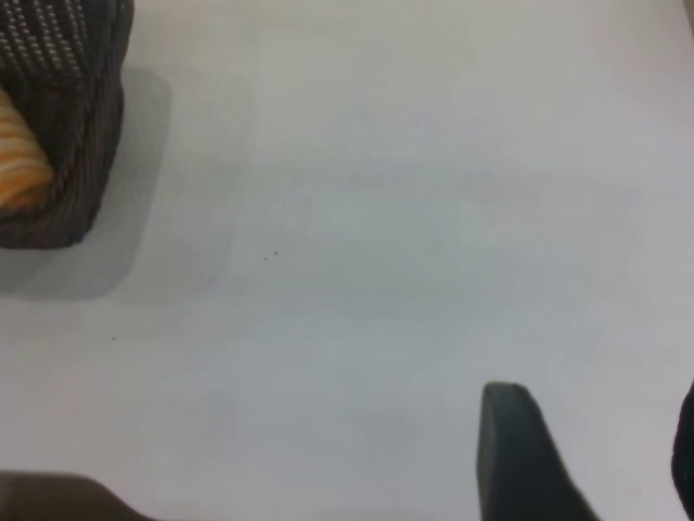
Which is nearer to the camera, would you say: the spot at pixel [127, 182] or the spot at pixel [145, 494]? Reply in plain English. In the depth comparison of the spot at pixel [127, 182] and the spot at pixel [145, 494], the closer one is the spot at pixel [145, 494].
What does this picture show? It shows a robot gripper's view of a mostly bare white surface, with part of a dark woven basket holding a striped orange item at the left edge.
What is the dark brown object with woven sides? It is a basket.
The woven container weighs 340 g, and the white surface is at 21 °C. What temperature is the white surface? 21 °C
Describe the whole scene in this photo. A mostly empty, pale white surface fills the view, with a few tiny dark specks on it. At the upper left is part of a dark woven basket holding something orange with pale stripes. Dark, blurry gripper parts show along the bottom and right edges.
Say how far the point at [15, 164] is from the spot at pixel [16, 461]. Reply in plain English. The point at [15, 164] and the spot at pixel [16, 461] sit about 7.1 in from each other.
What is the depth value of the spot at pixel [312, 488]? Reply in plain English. In this image, the depth of the spot at pixel [312, 488] is roughly 15.5 in.
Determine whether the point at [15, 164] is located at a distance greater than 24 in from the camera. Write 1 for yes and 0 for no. 0
